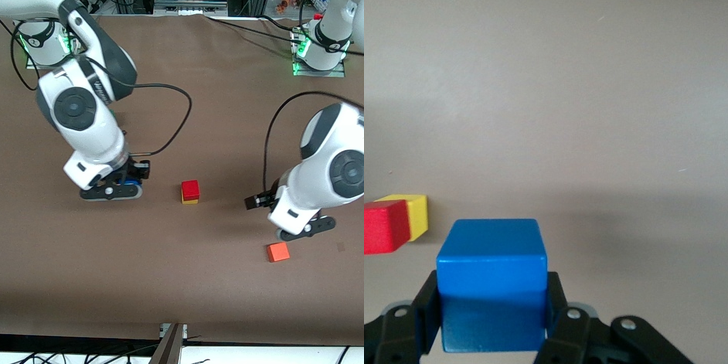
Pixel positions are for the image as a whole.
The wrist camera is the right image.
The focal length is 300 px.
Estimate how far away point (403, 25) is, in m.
0.377
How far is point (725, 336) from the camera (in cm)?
39.9
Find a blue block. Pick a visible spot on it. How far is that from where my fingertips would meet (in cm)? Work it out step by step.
Where the fingertips would meet: at (496, 288), depth ≈ 16.4 cm
Blue block: at (491, 283), depth ≈ 13.4 cm
Forward = object depth − fingertip depth = 13.4 − 16.4 = -3.0 cm
Right of the fingertips ≈ 0.0 cm
Down from the fingertips ≈ -1.3 cm
Straight-line distance = √(forward² + right² + down²) = √((-3.0)² + 0.0² + (-1.3)²) = 3.3 cm
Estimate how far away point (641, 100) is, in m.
0.368
